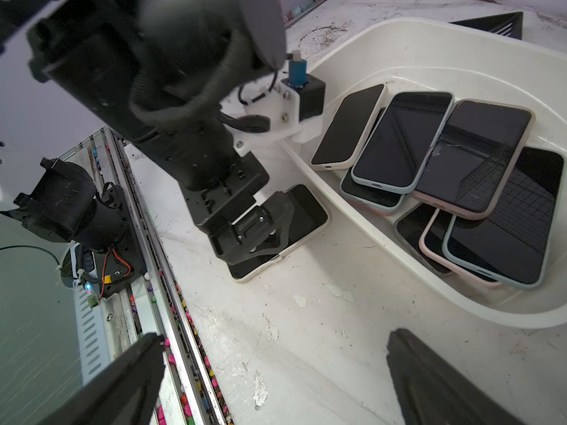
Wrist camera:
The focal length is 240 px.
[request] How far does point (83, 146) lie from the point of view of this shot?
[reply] about 545 mm
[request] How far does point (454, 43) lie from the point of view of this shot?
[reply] about 330 mm
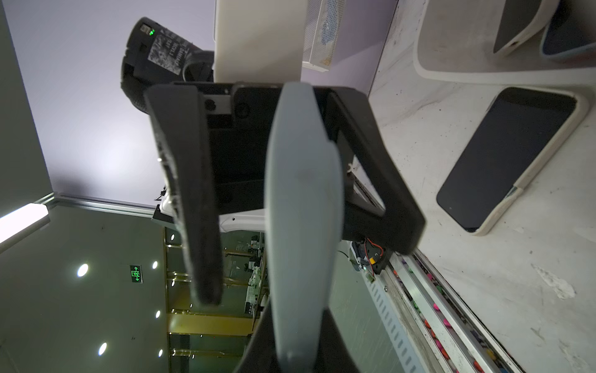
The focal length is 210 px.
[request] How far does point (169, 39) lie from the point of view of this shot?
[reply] about 161 mm
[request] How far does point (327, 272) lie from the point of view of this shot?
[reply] about 57 mm
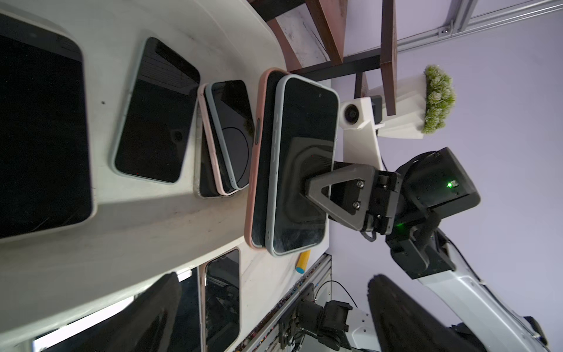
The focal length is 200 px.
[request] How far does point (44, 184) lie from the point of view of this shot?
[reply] about 156 mm
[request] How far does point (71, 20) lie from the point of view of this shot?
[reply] about 172 mm
